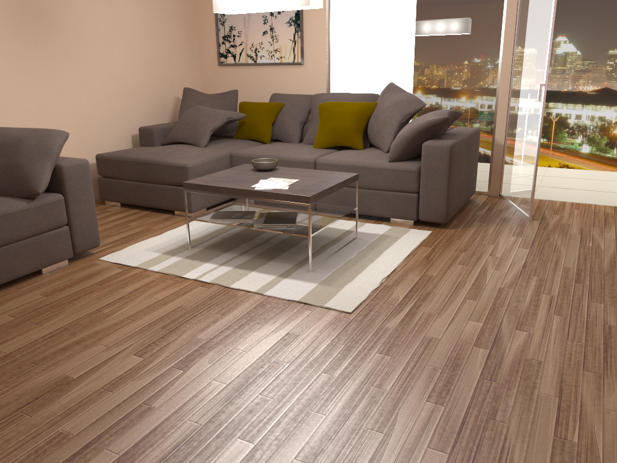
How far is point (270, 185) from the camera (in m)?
3.996
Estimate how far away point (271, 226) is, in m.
4.109
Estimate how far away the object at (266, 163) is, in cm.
453.2
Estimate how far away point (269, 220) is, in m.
4.120
